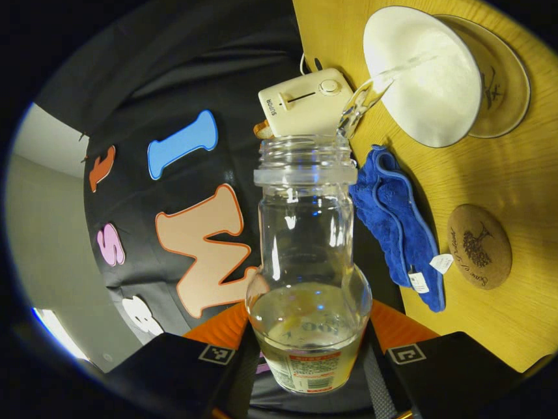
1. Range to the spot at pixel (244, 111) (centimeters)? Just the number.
50.5
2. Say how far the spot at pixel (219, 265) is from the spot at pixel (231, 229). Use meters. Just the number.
0.113
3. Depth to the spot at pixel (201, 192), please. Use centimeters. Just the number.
53.0
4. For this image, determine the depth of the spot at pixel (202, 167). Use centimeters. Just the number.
53.0
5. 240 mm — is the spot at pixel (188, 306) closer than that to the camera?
nope
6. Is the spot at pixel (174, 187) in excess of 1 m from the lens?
nope
